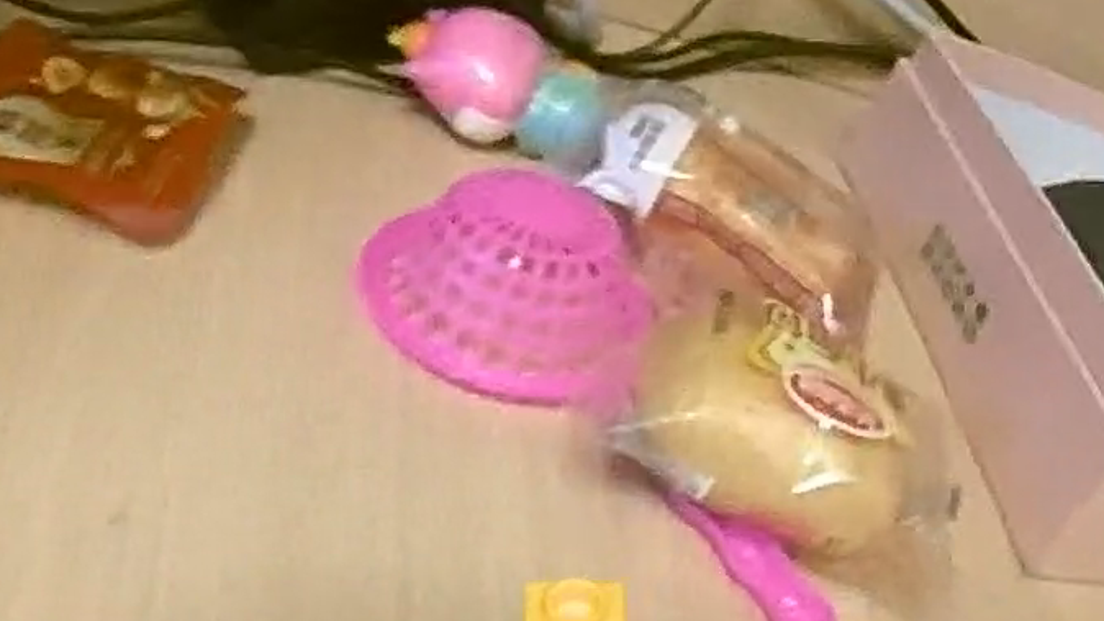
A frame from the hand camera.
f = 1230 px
Suppose the camera faces due south. Is the yellow packaged bun on the west or east side of the red snack packet at (120,140)?
west
If the image is rotated 180 degrees, which side of the red snack packet at (120,140) does the yellow packaged bun end up on: left or right?
left
